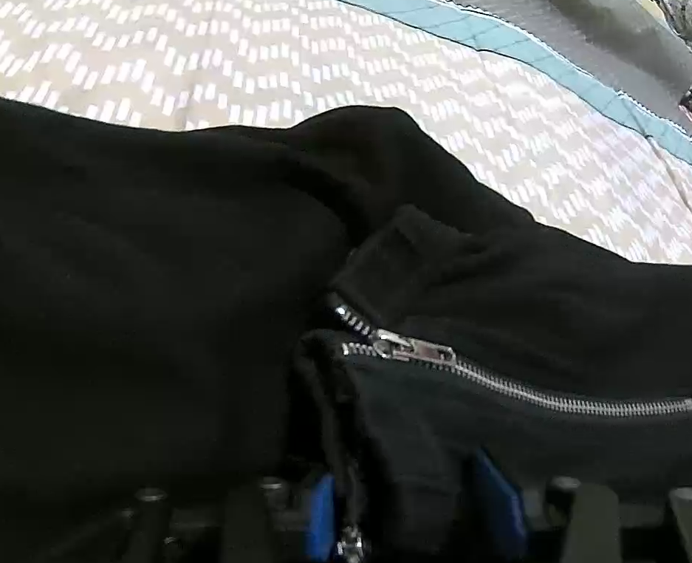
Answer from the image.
**Question:** Range to the spot at (128,49)?
**Answer:** 0.25 m

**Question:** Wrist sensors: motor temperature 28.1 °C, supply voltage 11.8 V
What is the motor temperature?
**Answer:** The motor temperature is 28.1 °C.

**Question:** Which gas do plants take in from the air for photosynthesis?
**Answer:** Carbon dioxide

**Question:** Tell me the depth offset from the spot at (93,420) to the quilted bed at (125,22).
**Answer:** 0.13 m

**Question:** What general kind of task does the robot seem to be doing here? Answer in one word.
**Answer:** Clothes-handling

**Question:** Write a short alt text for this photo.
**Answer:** A black garment with a silver zipper lies on a pale patterned cover in front of a gripper.

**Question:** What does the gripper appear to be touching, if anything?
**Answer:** Black fabric, it seems

